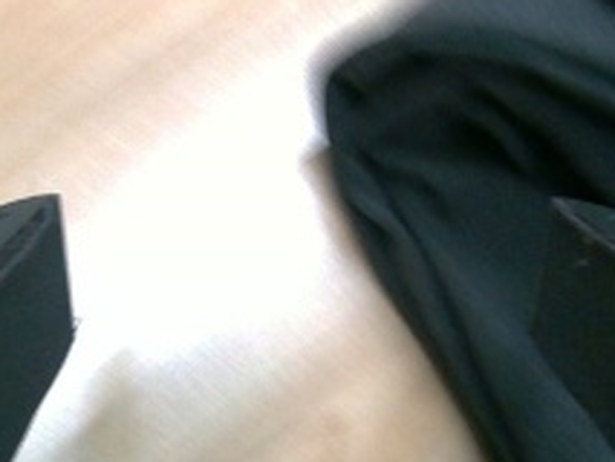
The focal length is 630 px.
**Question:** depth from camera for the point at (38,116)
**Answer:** 15.6 cm.

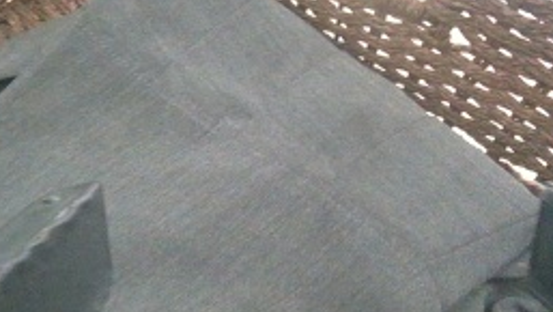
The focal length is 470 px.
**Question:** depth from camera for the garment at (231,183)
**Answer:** 19.0 cm.

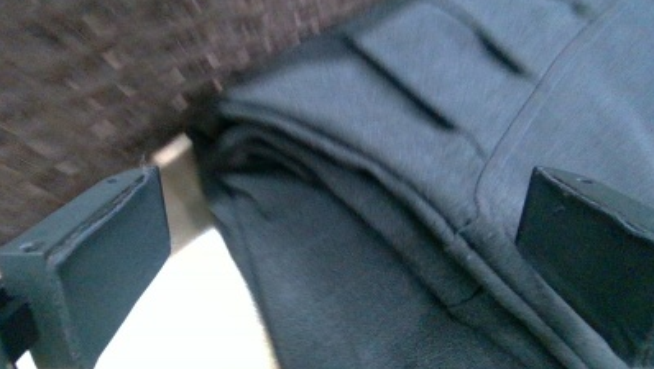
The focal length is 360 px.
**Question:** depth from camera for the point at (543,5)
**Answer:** 21.2 cm.

